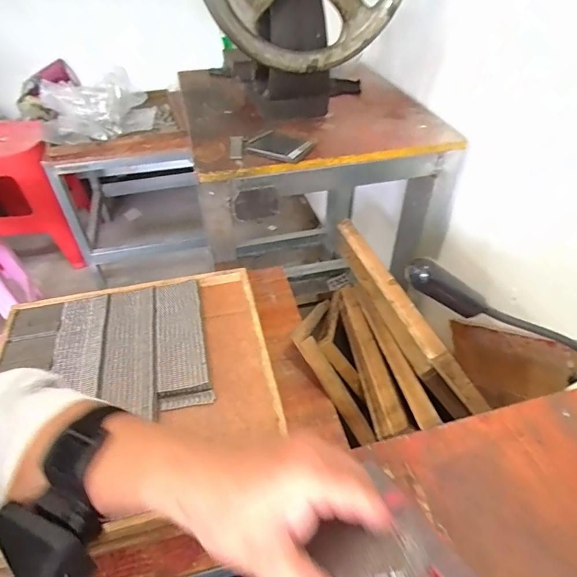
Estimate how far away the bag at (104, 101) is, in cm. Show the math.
Opposite edges: (43, 128), (155, 109)
Actual size ≈ 35.7 cm
Apparent size = sqrt((155 - 43)^2 + (128 - 109)^2) = 114 px
Focal length ≈ 420 px
Distance from the camera = focal length * actual size / apparent size = 420 * 35.7 / 114 = 131.5 cm
